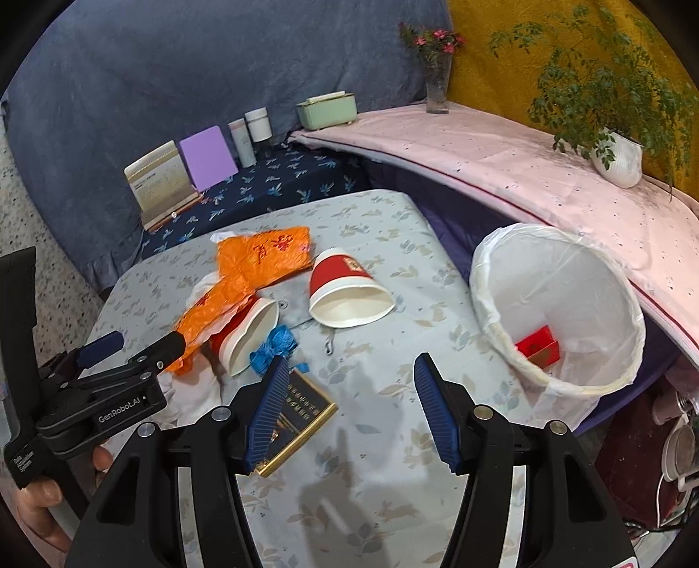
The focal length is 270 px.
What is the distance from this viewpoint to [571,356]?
0.338 m

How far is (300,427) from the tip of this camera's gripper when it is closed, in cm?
11.1

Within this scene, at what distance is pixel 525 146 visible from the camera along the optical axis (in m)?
0.545

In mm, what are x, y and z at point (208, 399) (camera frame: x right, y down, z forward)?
(-144, 106, 231)

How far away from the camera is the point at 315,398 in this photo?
21.8 cm

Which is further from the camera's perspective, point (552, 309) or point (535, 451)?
point (552, 309)

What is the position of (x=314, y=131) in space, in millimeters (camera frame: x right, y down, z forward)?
(-129, -566, 820)

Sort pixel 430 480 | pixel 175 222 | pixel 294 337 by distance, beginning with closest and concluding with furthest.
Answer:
pixel 430 480 → pixel 294 337 → pixel 175 222

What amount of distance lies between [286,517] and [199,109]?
1098 mm

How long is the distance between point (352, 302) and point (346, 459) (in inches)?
6.08

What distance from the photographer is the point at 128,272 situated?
1.598ft

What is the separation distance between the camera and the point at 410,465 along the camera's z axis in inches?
6.98

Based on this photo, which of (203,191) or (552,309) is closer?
(552,309)

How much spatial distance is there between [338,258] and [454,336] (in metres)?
0.146

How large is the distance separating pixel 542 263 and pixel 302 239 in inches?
14.15

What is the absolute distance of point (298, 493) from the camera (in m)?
0.171

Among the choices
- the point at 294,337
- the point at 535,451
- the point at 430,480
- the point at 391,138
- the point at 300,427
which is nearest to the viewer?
the point at 535,451

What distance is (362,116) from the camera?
2.900 feet

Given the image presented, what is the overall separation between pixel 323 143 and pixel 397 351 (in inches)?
28.50

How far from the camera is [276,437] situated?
19.6 centimetres

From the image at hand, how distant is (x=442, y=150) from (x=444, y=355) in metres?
0.454

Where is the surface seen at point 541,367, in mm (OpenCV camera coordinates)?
(344, 133, 388)

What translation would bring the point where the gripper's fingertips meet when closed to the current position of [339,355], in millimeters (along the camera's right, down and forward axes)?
(-13, 23, 128)

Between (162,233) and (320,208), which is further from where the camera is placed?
(162,233)

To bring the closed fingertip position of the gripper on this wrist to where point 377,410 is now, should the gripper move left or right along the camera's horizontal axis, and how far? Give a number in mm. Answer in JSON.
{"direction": "right", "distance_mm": 21}

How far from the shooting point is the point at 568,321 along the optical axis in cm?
34.8

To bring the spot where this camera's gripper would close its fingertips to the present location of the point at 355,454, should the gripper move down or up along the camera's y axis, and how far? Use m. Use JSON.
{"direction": "down", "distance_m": 0.092}
